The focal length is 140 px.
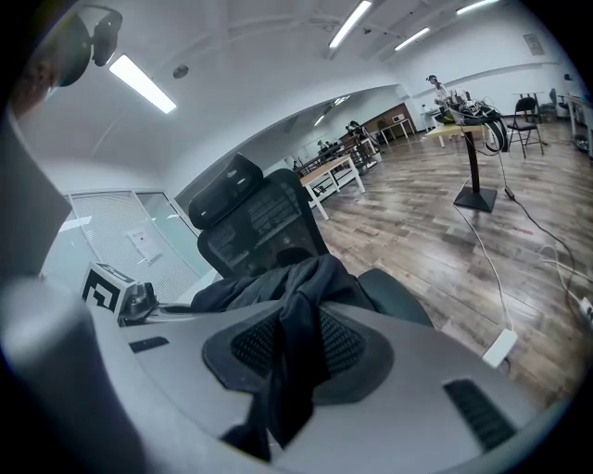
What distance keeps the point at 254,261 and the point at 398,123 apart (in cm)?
649.0

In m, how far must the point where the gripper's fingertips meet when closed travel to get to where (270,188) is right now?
0.432

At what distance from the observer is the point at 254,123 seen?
7.845 ft

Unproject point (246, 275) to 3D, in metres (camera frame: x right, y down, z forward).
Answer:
(-0.214, 0.170, 0.530)

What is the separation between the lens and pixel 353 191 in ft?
8.748

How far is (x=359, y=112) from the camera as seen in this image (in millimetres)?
4129

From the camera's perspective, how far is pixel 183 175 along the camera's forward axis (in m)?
2.270

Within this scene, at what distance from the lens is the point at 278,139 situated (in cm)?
374.7

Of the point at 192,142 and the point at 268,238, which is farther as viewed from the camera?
the point at 192,142

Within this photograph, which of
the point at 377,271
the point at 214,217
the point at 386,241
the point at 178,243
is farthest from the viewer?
the point at 178,243

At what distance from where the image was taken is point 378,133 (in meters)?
4.410

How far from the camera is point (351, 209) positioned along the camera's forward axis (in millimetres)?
2116

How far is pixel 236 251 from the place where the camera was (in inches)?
20.34

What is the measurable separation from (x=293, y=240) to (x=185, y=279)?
6.606 ft

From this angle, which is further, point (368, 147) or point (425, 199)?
point (368, 147)

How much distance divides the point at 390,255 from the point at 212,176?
13.022 ft

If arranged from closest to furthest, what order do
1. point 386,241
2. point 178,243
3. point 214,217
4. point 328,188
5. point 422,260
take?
1. point 214,217
2. point 422,260
3. point 386,241
4. point 178,243
5. point 328,188

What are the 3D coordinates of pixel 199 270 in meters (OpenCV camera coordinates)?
(-1.679, 0.627, 2.004)

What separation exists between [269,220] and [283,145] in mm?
4311

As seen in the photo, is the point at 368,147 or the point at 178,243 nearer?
the point at 178,243

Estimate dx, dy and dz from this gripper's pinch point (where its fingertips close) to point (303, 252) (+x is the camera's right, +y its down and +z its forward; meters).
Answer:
(0.021, 0.017, 0.404)

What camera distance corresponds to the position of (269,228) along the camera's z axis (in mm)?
498

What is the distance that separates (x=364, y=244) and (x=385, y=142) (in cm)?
567.6

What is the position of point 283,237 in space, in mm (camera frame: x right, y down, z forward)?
(-61, 14, 503)

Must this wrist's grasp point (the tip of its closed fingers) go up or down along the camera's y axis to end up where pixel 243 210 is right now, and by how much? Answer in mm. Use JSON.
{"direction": "up", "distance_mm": 138}

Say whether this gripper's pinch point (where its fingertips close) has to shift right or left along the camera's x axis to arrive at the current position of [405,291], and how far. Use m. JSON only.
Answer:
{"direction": "right", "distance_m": 0.241}

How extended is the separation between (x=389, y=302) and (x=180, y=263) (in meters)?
2.447
